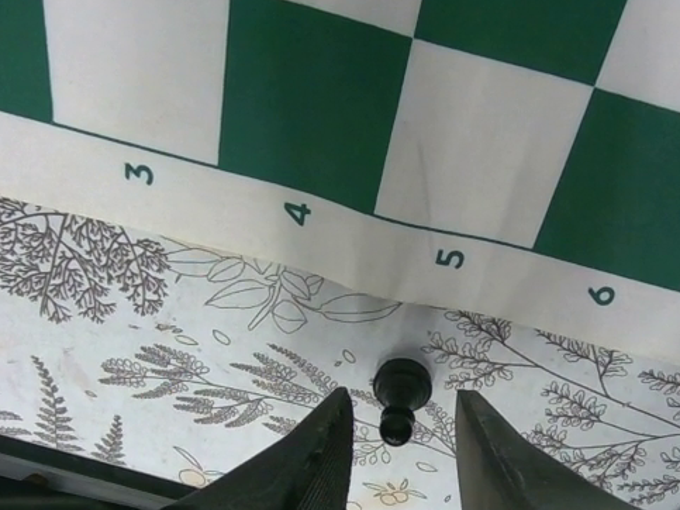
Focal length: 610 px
Operator check: the board at (645, 168) left or right of TCP? -> Right.
How far away along the pointing direction is the black pawn at (400, 379) from the gripper fingertips? -> 0.010 m.
For this image, determine the depth of the board at (645, 168). -> 0.127 m.
